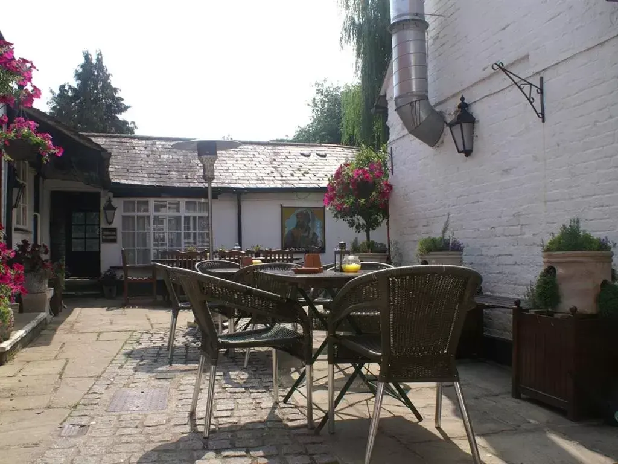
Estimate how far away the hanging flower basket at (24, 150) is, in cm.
568.8
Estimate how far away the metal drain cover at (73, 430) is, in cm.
320.7
